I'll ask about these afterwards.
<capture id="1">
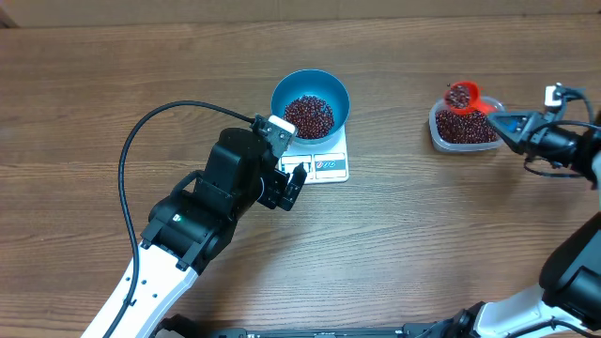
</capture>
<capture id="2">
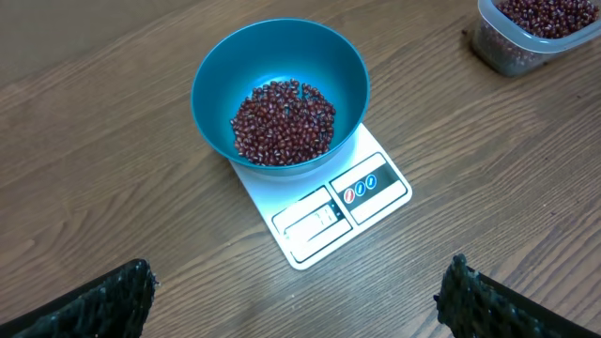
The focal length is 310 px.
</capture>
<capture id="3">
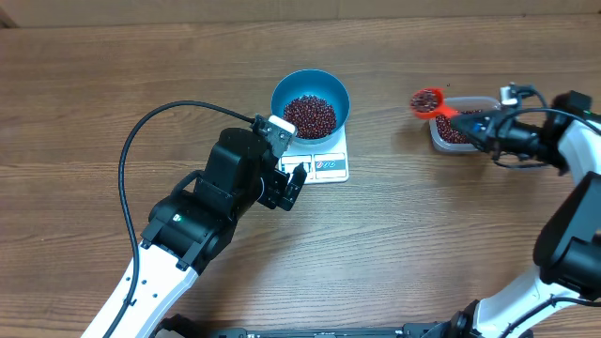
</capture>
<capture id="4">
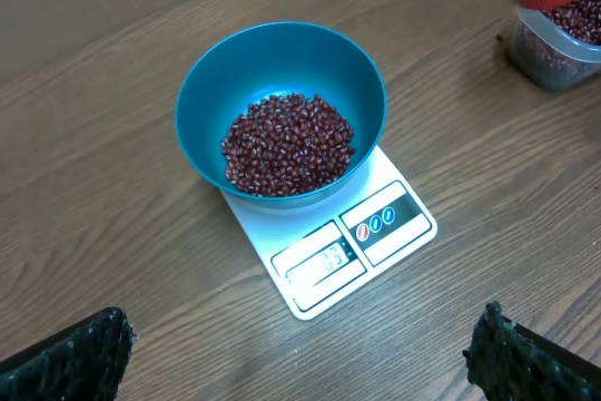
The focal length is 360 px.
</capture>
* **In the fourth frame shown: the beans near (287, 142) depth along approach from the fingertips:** 24.8 centimeters
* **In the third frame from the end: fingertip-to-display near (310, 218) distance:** 22.7 centimeters
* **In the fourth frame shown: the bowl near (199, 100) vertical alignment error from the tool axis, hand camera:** 1.3 centimeters up
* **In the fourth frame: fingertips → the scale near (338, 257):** 22.9 centimeters
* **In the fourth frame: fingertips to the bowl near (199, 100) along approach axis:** 24.9 centimeters
